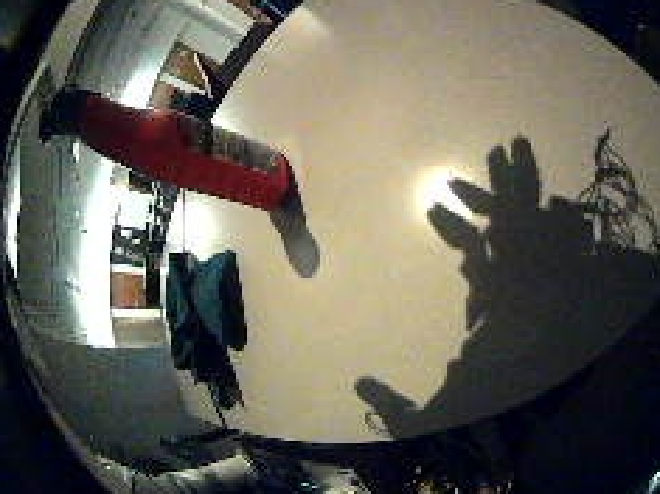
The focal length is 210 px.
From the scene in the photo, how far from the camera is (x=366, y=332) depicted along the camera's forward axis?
15.1 centimetres

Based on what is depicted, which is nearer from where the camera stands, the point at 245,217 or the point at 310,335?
the point at 310,335

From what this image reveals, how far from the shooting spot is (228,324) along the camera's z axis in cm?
27.5

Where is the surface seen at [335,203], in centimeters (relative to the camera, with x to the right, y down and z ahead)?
(0.4, -3.7, 17.9)

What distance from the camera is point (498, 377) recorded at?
0.282 ft

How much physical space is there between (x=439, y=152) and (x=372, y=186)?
56 millimetres

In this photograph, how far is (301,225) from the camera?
8.17 inches

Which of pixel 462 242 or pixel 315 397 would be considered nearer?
pixel 462 242

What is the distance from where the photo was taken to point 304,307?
19.8cm

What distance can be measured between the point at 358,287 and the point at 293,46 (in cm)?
45.4

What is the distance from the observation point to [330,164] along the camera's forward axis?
18.8 centimetres

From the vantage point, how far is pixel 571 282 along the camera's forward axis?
0.062 metres

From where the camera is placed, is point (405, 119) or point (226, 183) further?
point (226, 183)

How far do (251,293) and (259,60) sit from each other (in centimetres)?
57.1

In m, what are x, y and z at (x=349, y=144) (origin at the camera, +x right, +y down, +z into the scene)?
(0.015, -0.091, 0.174)

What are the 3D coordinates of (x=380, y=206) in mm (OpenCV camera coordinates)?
(36, -30, 148)

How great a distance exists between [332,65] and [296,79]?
8.0cm

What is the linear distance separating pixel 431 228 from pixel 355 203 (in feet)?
0.216

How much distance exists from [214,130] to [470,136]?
0.220m

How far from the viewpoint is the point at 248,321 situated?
10.91 inches

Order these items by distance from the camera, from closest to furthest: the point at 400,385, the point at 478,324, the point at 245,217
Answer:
the point at 478,324 → the point at 400,385 → the point at 245,217

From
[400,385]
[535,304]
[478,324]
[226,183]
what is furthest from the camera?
[226,183]

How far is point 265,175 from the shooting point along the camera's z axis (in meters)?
0.199
